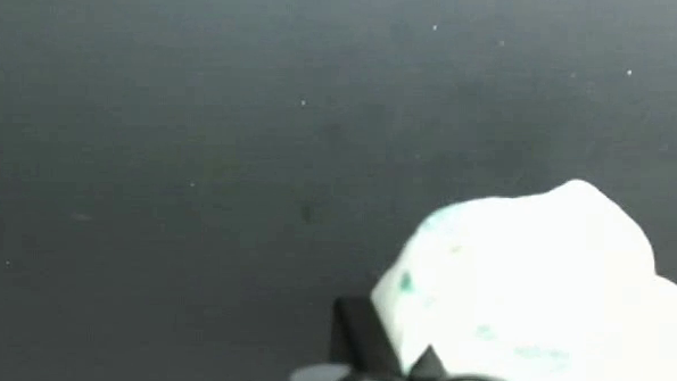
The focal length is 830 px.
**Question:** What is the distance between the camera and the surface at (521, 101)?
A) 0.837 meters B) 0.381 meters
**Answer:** B

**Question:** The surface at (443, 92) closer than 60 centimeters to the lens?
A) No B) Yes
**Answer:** B

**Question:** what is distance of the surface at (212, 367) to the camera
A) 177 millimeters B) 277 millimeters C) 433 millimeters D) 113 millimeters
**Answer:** C

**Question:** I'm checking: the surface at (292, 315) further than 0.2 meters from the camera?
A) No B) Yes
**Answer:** B

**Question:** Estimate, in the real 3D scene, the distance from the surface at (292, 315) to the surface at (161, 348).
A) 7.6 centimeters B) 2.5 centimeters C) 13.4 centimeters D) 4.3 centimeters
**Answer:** A

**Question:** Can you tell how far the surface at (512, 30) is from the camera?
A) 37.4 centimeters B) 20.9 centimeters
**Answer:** A

